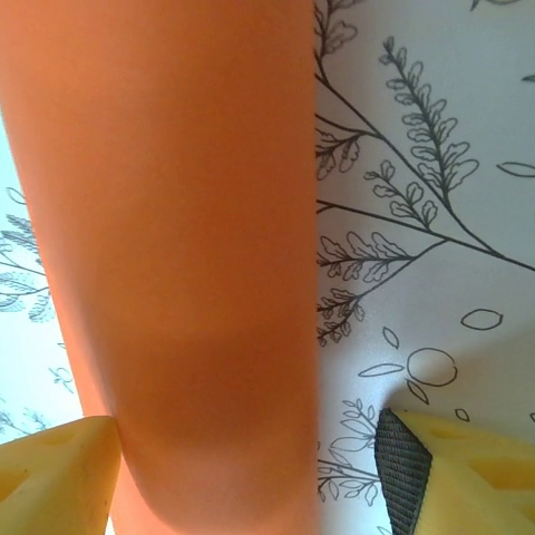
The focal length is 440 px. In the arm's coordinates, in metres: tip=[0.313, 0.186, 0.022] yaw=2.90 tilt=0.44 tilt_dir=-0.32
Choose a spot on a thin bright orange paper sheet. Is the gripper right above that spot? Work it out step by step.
Thin bright orange paper sheet: at (158, 117)
Spot straight below the gripper: (250, 433)
Error right in the image: about -0.010 m
Error up in the image: about 0.066 m
Image right, in the arm's axes = (cos(yaw), sin(yaw)) = (cos(2.90), sin(2.90)) = (-0.971, 0.239)
Image up, in the arm's axes = (-sin(yaw), cos(yaw)) = (-0.239, -0.971)
Move = error right * image right + error up * image up = -0.010 * (-0.971, 0.239) + 0.066 * (-0.239, -0.971) = (-0.006, -0.066) m
New position = tip + move = (0.313, 0.186) + (-0.006, -0.066) = (0.307, 0.120) m
Length of the move = sqrt((-0.006)^2 + (-0.066)^2) = 0.066 m
Lined up (within 0.02 m)? 0.066 >= 0.02, so no
